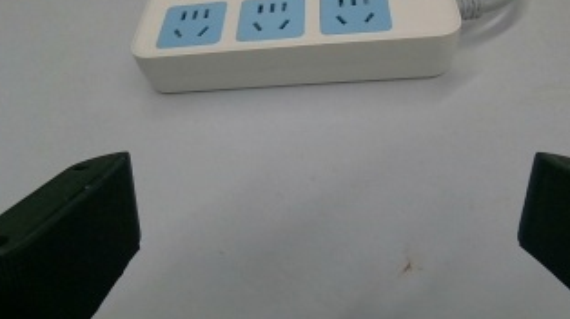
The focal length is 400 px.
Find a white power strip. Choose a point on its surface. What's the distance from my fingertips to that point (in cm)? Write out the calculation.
Where the fingertips would meet: pixel (334, 168), depth ≈ 11.2 cm
White power strip: pixel (338, 20), depth ≈ 19.3 cm
Ahead = object depth - fingertip depth = 19.3 - 11.2 = 8.1 cm
Right of the fingertips ≈ 0.9 cm
Down from the fingertips ≈ -7.1 cm
Total distance = √(ahead² + right² + down²) = √(8.1² + 0.9² + (-7.1)²) = 10.8 cm
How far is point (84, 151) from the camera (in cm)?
20.6
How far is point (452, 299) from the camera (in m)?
0.15
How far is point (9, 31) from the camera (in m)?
0.27
